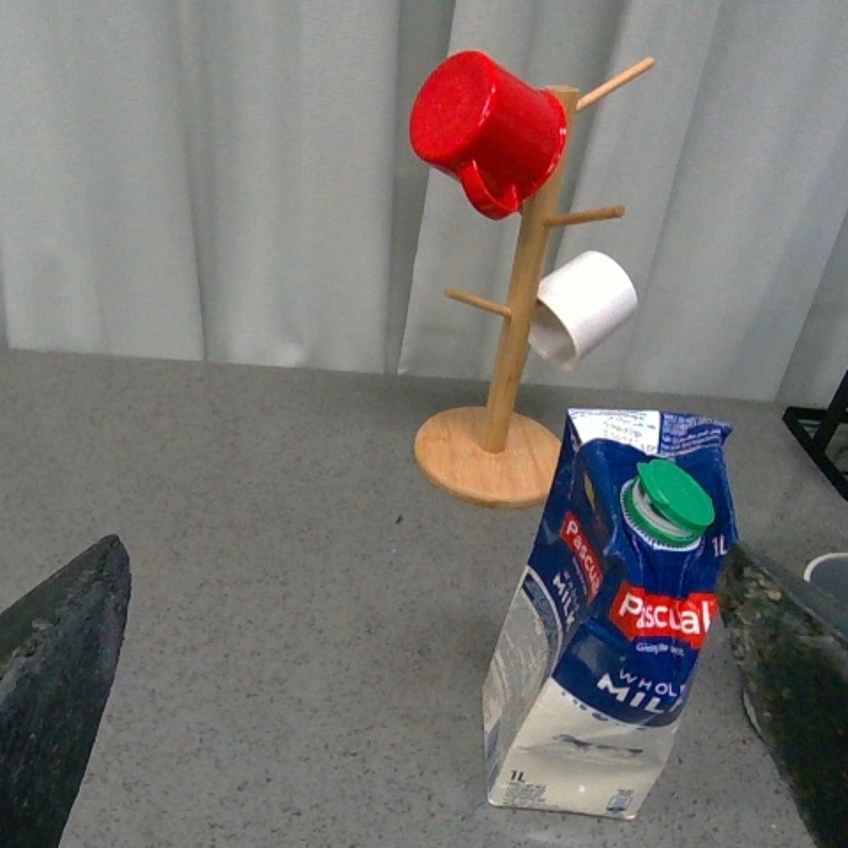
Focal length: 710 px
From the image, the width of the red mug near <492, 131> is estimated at 7 centimeters.
